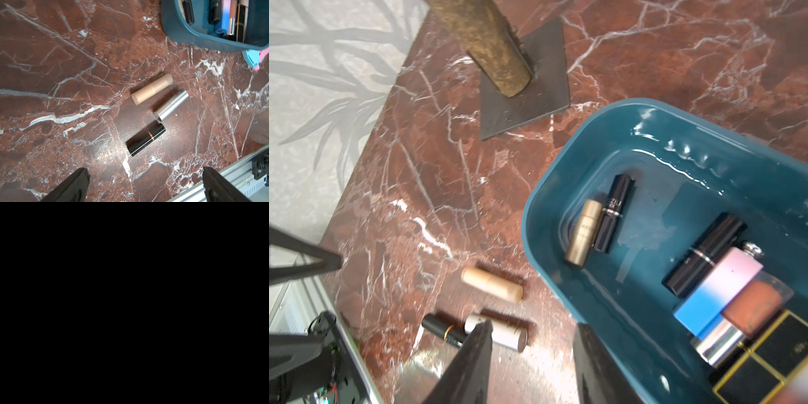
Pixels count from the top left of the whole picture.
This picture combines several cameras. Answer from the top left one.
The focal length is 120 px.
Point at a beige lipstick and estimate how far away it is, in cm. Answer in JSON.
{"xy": [152, 89], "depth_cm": 21.7}
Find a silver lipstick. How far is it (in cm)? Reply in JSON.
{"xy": [171, 104], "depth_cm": 23.1}
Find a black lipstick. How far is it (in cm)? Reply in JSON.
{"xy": [145, 139], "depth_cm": 22.2}
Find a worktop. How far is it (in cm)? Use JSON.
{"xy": [48, 110], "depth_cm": 18.1}
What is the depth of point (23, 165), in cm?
17.8
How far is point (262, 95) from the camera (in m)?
0.360
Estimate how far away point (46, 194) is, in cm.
19.2
